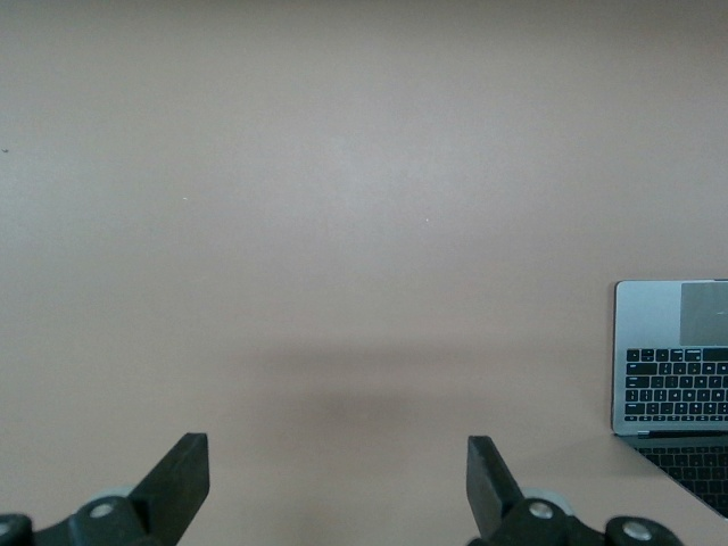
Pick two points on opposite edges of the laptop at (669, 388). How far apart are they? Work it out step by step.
Physical size ~ 24.1 cm
Edge pixels: (669, 281), (669, 474)
Size in pixels = 474 - 281 = 193 px
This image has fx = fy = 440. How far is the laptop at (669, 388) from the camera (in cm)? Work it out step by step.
Distance = focal length * physical size / size in pixels = 440 * 24.1 / 193 = 54.9 cm
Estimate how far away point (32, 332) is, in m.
0.62
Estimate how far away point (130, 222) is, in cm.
60.5
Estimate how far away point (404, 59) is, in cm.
57.6
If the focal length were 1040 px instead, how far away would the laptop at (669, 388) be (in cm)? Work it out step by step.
Distance = focal length * physical size / size in pixels = 1040 * 24.1 / 193 = 129.9 cm
